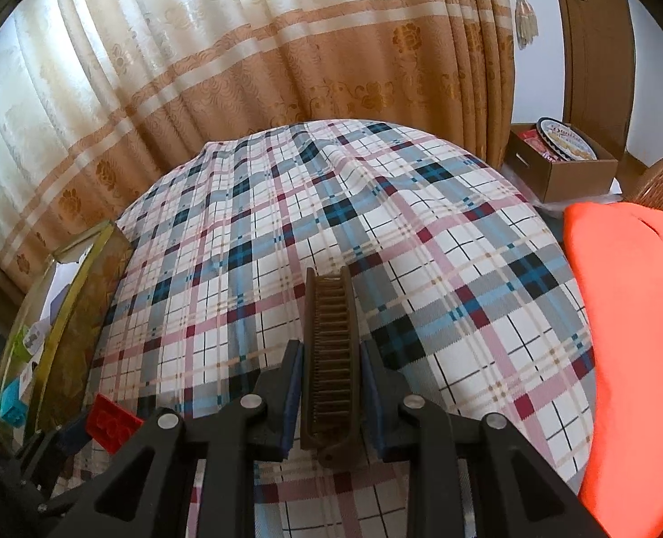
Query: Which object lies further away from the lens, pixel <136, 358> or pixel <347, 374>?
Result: pixel <136, 358>
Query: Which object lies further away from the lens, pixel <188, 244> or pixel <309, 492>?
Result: pixel <188, 244>
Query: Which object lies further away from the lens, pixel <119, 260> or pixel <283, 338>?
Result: pixel <119, 260>
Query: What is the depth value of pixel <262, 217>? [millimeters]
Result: 227
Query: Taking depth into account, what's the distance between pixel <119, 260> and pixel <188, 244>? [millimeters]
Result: 104
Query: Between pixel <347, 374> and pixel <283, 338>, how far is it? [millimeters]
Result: 53
